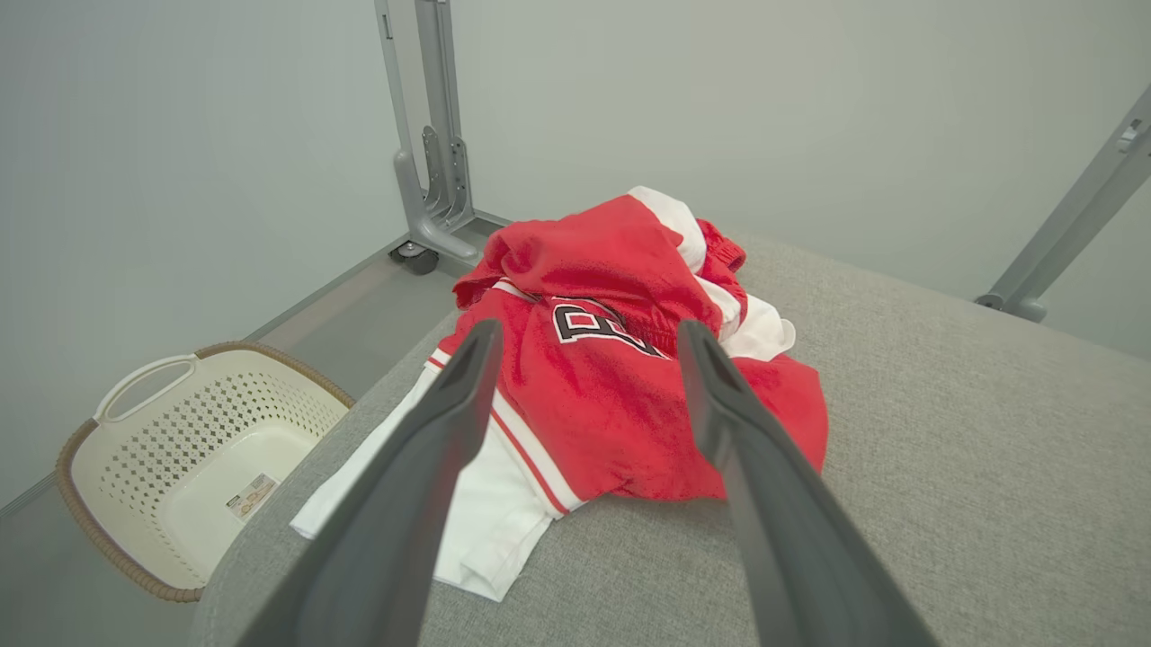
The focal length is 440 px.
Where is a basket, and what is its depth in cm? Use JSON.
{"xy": [172, 440], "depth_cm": 49.4}
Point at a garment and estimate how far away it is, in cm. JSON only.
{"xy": [620, 359], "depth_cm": 21.9}
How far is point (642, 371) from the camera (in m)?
0.214
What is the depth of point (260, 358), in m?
0.550
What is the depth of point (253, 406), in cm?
56.2
